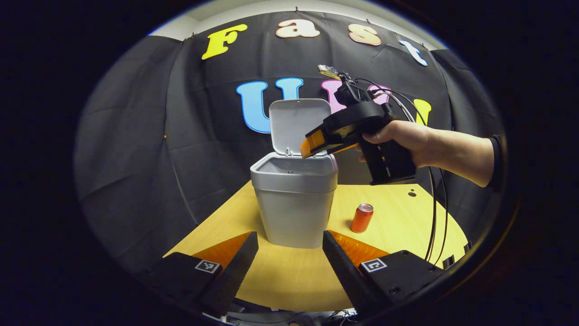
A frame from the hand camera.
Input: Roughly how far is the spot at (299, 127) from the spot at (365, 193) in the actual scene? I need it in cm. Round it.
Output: 56 centimetres
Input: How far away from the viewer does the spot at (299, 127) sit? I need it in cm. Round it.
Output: 43 centimetres
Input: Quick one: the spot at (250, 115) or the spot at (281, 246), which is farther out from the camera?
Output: The spot at (250, 115)
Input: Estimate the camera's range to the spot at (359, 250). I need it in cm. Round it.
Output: 9 centimetres
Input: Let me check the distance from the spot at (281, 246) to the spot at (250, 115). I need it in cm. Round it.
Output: 66 centimetres
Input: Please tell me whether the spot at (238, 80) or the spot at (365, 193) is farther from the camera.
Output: The spot at (365, 193)
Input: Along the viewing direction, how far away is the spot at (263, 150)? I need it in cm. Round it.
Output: 76 centimetres
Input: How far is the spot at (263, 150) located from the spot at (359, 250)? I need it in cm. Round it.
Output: 72 centimetres
